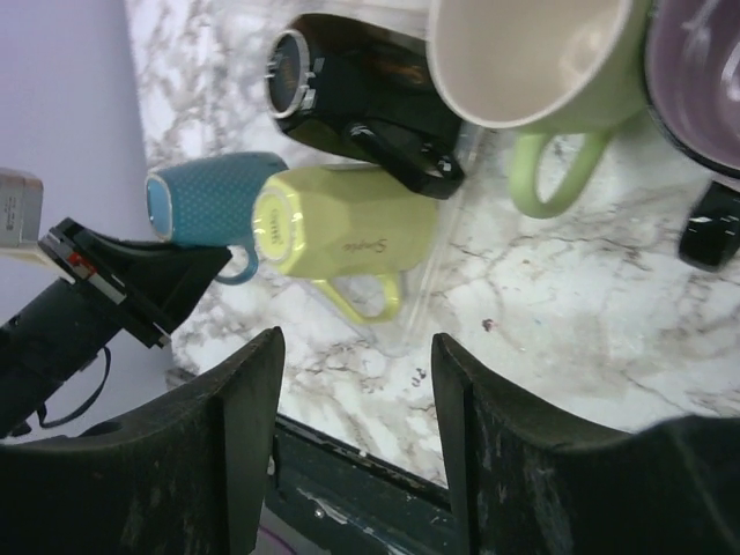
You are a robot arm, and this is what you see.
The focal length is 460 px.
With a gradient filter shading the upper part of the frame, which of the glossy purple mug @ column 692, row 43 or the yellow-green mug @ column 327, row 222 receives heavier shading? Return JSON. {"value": "the glossy purple mug"}
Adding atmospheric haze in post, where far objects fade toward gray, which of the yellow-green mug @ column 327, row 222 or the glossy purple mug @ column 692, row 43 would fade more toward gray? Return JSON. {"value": "the yellow-green mug"}
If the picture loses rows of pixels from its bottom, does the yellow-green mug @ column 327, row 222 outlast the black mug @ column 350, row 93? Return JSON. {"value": "no"}
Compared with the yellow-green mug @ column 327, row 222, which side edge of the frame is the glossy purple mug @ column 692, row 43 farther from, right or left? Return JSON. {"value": "left"}
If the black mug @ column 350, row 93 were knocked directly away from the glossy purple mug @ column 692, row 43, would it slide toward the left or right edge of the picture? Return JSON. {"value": "left"}
